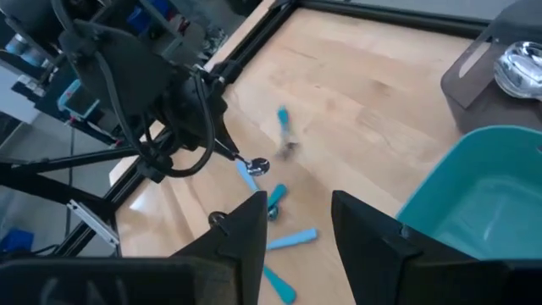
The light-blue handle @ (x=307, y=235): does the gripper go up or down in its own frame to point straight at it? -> For pointing at the light-blue handle @ (x=307, y=235), the required vertical shift in the end effector's frame is down.
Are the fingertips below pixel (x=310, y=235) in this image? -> No.
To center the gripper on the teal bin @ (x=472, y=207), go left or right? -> To center on the teal bin @ (x=472, y=207), the arm must translate right.
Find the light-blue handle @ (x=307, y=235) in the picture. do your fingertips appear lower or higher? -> The fingertips are higher in the picture.
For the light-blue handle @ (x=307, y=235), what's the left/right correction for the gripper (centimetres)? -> Centering the tool tip on the light-blue handle @ (x=307, y=235) calls for a sideways translation of 3.8 cm right.
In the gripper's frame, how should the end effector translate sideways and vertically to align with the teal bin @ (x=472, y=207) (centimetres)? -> To line the gripper up with the teal bin @ (x=472, y=207) in its own frame, it should move 20.7 cm right and 10.1 cm down.
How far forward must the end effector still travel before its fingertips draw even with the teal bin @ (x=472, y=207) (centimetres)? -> Along where the gripper points, the separation between its tips and the teal bin @ (x=472, y=207) is 16.1 cm.
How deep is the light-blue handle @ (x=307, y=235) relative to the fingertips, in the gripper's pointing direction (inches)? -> Depth-wise, along the approach, the light-blue handle @ (x=307, y=235) lies in front of the fingers by 8.7 in.
